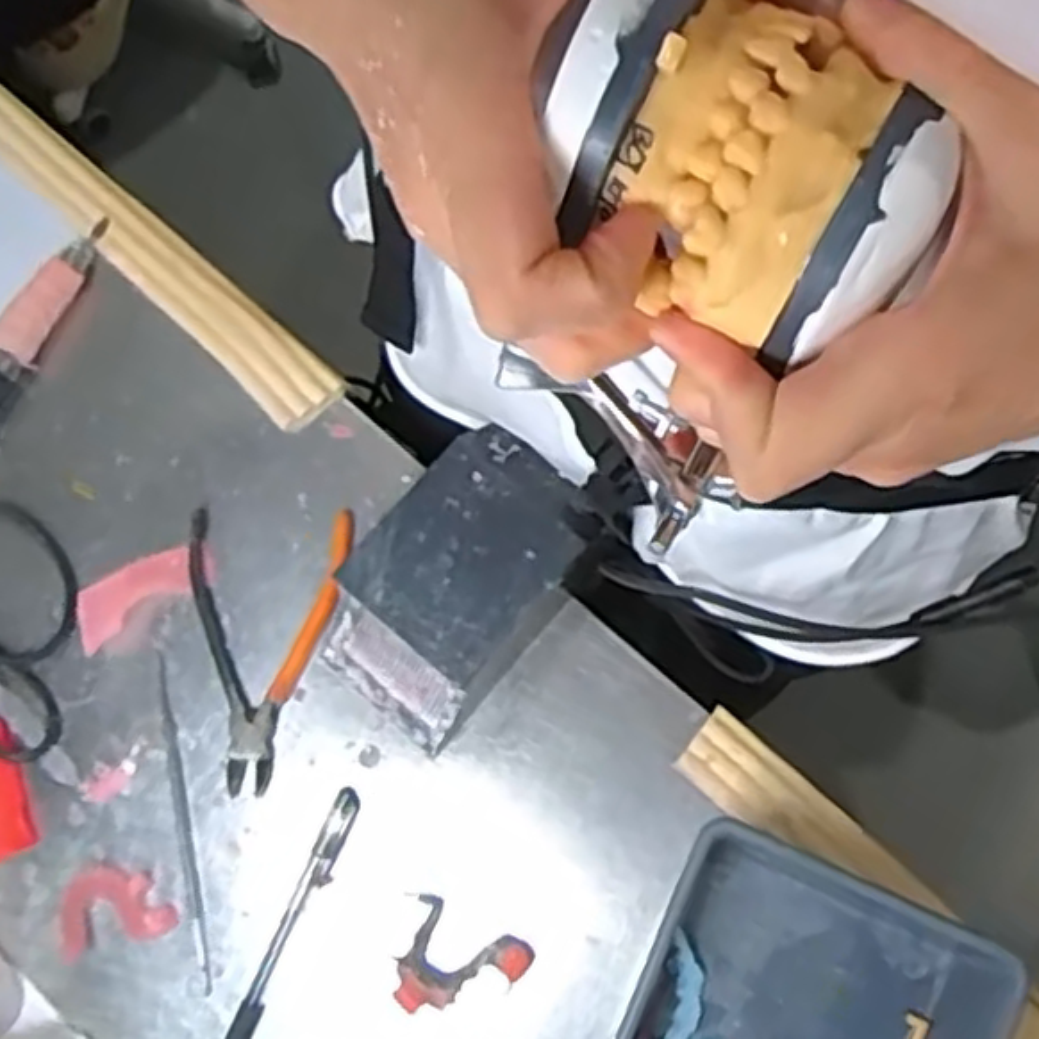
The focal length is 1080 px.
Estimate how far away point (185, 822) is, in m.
0.553
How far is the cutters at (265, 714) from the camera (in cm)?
57.4
